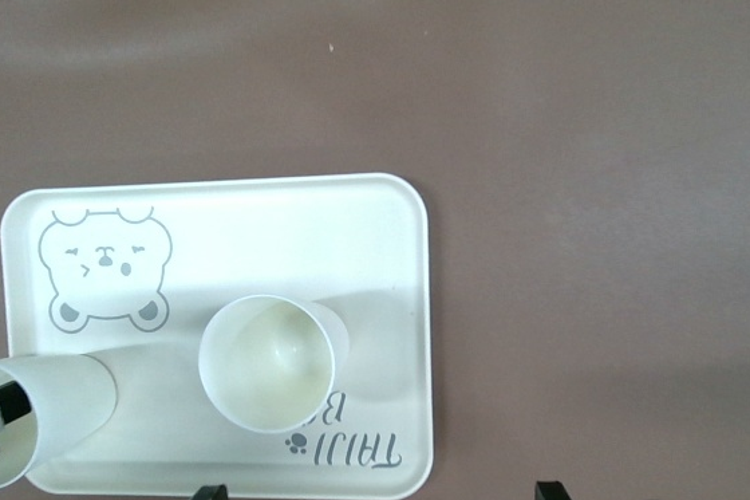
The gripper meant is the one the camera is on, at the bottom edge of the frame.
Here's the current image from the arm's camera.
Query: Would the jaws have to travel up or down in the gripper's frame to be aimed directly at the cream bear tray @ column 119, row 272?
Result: Up.
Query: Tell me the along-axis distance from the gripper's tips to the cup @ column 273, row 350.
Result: About 203mm.
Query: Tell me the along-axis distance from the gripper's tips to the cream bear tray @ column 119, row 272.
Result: About 220mm.
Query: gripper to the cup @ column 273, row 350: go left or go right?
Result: Left.
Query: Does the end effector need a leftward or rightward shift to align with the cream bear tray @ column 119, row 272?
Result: Left.
